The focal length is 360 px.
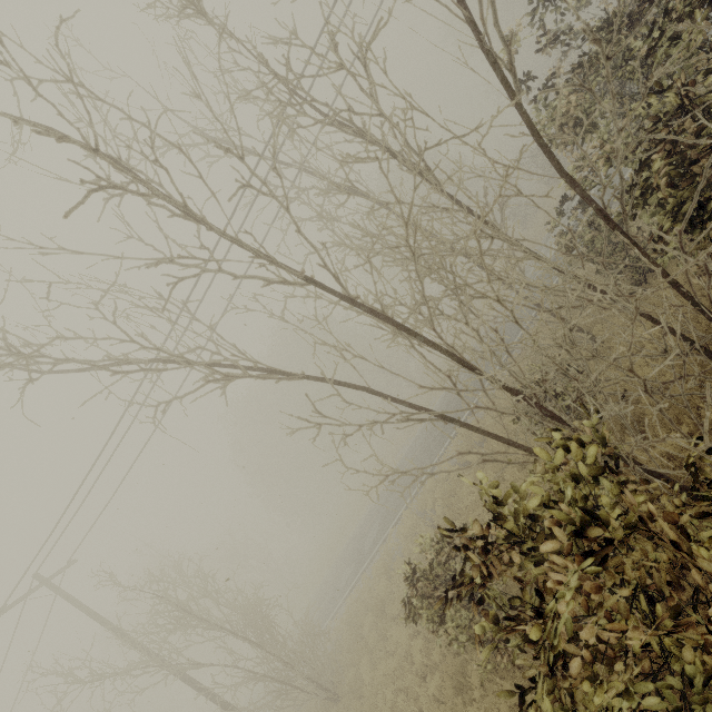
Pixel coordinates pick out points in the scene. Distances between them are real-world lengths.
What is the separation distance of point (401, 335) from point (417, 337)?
81cm

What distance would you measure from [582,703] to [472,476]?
937 cm

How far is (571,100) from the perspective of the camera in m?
5.85

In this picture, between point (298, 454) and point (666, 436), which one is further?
point (298, 454)

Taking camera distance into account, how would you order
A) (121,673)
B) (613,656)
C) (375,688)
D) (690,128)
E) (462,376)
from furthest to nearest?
(462,376)
(121,673)
(375,688)
(690,128)
(613,656)

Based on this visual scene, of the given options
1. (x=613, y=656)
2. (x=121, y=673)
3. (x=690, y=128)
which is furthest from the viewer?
(x=121, y=673)

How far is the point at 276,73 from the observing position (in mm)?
5121

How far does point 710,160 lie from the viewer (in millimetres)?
3859

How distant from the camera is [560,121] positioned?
6.37 metres

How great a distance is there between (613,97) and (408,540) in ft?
49.1

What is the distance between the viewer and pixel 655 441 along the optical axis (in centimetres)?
276

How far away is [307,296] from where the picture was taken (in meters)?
6.24

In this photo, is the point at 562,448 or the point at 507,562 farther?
the point at 507,562

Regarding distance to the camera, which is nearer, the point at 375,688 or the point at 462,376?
the point at 375,688

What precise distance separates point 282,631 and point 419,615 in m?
31.5

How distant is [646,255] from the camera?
459cm

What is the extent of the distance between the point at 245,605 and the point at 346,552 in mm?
12065

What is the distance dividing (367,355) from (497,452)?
2273cm
